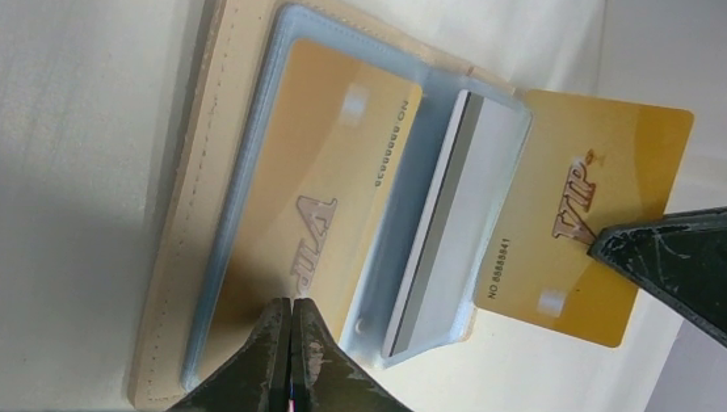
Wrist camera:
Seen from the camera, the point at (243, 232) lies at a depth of 5.1 inches.
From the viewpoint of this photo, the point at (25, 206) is 3.8 inches away.
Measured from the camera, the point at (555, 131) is 8.4 inches away.
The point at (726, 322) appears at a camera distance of 7.6 inches.
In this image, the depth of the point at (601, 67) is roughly 11.1 inches.
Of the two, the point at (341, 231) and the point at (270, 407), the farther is the point at (341, 231).
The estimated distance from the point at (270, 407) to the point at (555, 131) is 6.6 inches.
